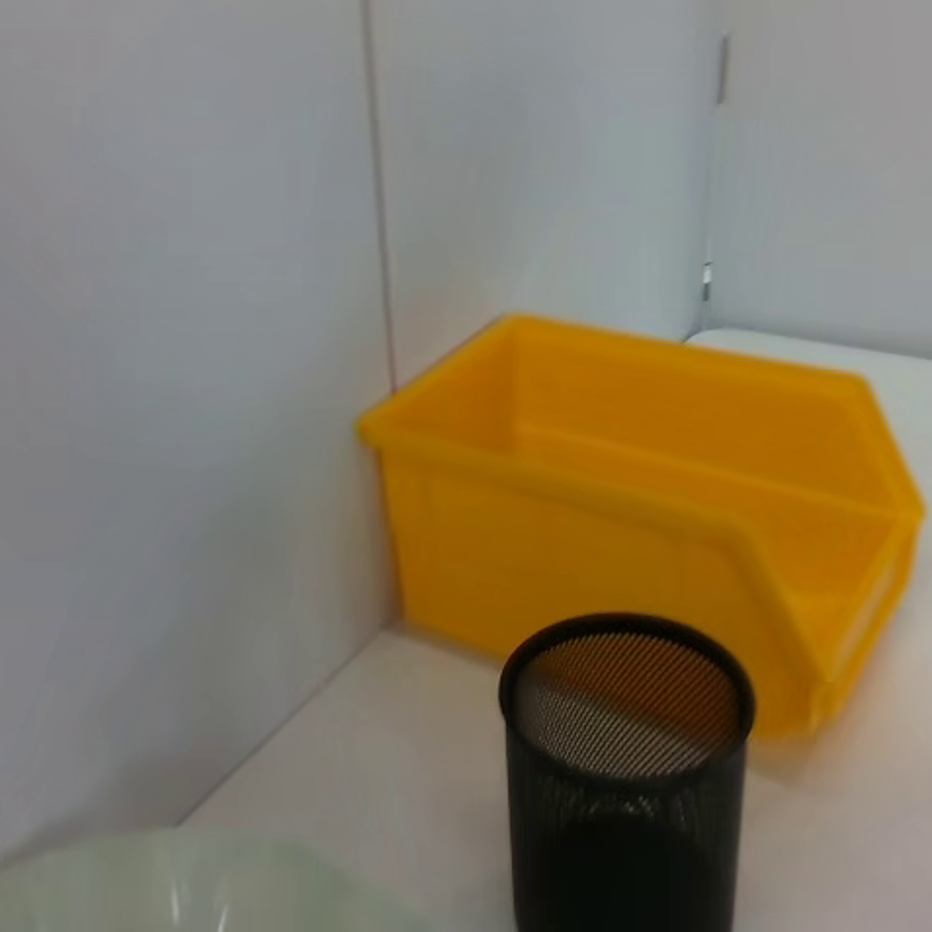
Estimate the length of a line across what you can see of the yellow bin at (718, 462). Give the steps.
Actual size ≈ 25.6 cm
Opposite edges: (361, 420), (904, 584)
Size in the image = sqrt((904 - 361)^2 + (584 - 420)^2) = 567 px
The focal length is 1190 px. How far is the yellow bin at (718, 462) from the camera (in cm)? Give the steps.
Distance from the camera = focal length * actual size / size in the image = 1190 * 25.6 / 567 = 53.7 cm
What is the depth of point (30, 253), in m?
0.364
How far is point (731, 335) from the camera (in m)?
0.879
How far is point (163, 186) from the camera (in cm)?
40.2
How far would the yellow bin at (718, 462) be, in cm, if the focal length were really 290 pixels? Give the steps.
Distance from the camera = focal length * actual size / size in the image = 290 * 25.6 / 567 = 13.1 cm
